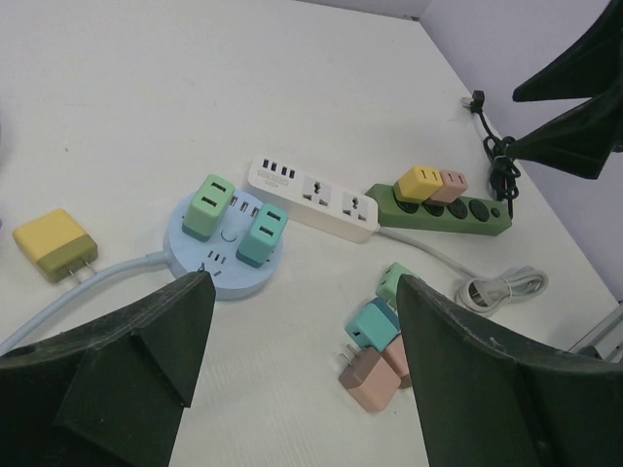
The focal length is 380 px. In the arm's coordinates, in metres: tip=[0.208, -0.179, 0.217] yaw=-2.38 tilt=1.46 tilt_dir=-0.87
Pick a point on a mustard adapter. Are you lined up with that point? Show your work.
Mustard adapter: at (54, 244)
Going straight down, the gripper lands at: (202, 377)
Gap right in the image ≈ -0.130 m
Gap up in the image ≈ 0.078 m
Image right, in the arm's axes = (cos(yaw), sin(yaw)) = (cos(-2.38), sin(-2.38)) = (-0.724, -0.690)
Image up, in the arm's axes = (-sin(yaw), cos(yaw)) = (0.690, -0.724)
Move = gap right * image right + gap up * image up = -0.130 * (-0.724, -0.690) + 0.078 * (0.690, -0.724) = (0.148, 0.033) m
Goal = tip + move = (0.208, -0.179) + (0.148, 0.033) = (0.356, -0.146) m
Distance to move = sqrt(0.148^2 + 0.033^2) = 0.152 m
Lined up (within 0.02 m)? 0.152 >= 0.02, so no
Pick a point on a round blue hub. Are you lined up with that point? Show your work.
Round blue hub: at (226, 248)
Going straight down, the gripper lands at: (202, 377)
Gap right in the image ≈ -0.002 m
Gap up in the image ≈ 0.107 m
Image right, in the arm's axes = (cos(yaw), sin(yaw)) = (cos(-2.38), sin(-2.38)) = (-0.724, -0.690)
Image up, in the arm's axes = (-sin(yaw), cos(yaw)) = (0.690, -0.724)
Move = gap right * image right + gap up * image up = -0.002 * (-0.724, -0.690) + 0.107 * (0.690, -0.724) = (0.075, -0.076) m
Goal = tip + move = (0.208, -0.179) + (0.075, -0.076) = (0.283, -0.255) m
Distance to move = sqrt(0.075^2 + (-0.076)^2) = 0.107 m
Lined up (within 0.02 m)? 0.107 >= 0.02, so no
